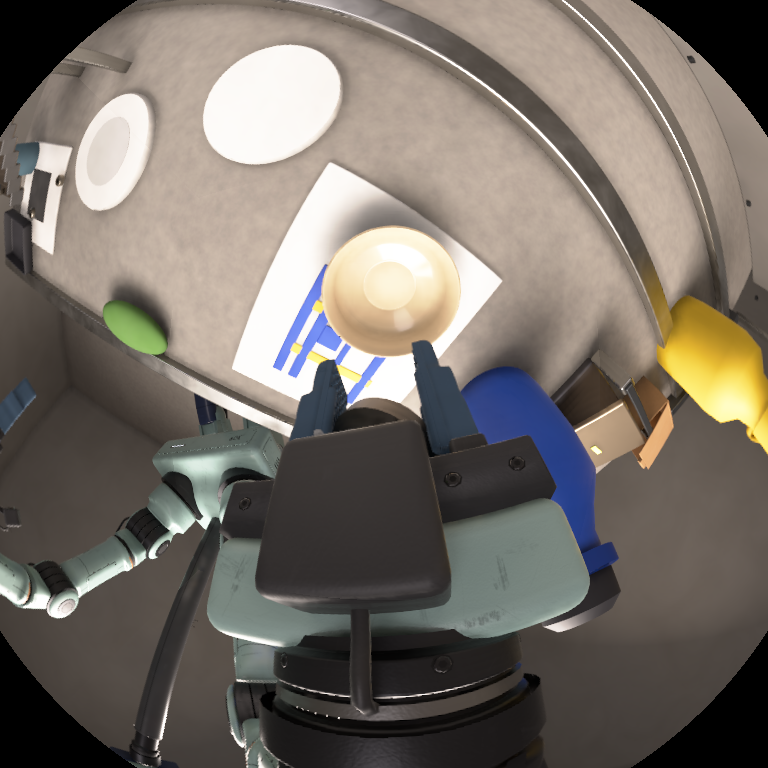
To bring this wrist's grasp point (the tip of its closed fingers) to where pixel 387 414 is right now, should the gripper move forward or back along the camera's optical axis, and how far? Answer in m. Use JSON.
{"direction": "back", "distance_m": 0.062}

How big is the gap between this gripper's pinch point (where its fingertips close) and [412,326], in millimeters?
192

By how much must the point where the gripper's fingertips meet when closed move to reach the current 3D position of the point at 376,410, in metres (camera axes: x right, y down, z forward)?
(0.001, 0.017, -0.060)

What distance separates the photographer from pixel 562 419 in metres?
0.303

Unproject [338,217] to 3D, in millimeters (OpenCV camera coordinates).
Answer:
(-51, -188, 269)

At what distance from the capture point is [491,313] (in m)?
0.354

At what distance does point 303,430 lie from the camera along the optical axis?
0.107m

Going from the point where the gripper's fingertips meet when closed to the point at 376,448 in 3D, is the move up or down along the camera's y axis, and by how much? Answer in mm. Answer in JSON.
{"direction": "down", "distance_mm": 20}

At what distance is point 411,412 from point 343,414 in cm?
2.7

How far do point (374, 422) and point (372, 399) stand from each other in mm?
10

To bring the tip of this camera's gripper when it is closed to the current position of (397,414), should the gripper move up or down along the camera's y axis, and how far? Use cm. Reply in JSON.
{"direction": "down", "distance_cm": 1.9}

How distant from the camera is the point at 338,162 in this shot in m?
0.234

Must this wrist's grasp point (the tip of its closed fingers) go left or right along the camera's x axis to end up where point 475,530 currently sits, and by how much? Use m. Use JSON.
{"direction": "right", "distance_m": 0.024}

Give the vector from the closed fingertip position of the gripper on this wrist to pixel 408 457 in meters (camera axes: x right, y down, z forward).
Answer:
(0.008, 0.021, -0.110)

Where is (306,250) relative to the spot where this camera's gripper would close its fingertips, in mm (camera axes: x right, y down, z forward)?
(-88, -149, 131)

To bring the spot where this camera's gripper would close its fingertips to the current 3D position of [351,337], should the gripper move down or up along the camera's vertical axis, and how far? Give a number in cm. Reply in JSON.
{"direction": "up", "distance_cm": 4.6}

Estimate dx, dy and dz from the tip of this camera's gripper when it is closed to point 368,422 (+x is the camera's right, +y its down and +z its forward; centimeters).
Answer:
(-0.2, 2.2, -5.8)

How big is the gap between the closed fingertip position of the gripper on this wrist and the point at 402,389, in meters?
0.261

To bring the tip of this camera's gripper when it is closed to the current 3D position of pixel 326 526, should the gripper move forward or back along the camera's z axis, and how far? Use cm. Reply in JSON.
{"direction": "back", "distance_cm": 11.8}
